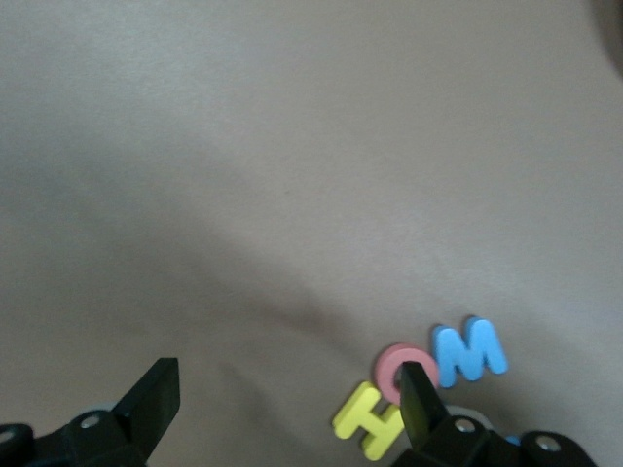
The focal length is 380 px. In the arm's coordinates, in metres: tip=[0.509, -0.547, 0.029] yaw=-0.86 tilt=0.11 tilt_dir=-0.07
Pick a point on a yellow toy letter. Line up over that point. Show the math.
Yellow toy letter: pixel (384, 427)
Going straight down, the gripper lands at: (289, 354)
Offset right in the picture ≈ 0.048 m
Offset up in the picture ≈ -0.039 m
Picture right, in the arm's axes = (cos(yaw), sin(yaw)) = (cos(-0.86), sin(-0.86)) = (0.652, -0.758)
Picture up, in the arm's axes = (-sin(yaw), cos(yaw)) = (0.758, 0.652)
Move = offset right * picture right + offset up * picture up = 0.048 * (0.652, -0.758) + (-0.039) * (0.758, 0.652) = (0.002, -0.062) m
Target = tip + move = (0.509, -0.547) + (0.002, -0.062) = (0.511, -0.609) m
Length of the move = sqrt(0.002^2 + (-0.062)^2) = 0.062 m
Lined up before moving (within 0.02 m)? 0.062 >= 0.02, so no
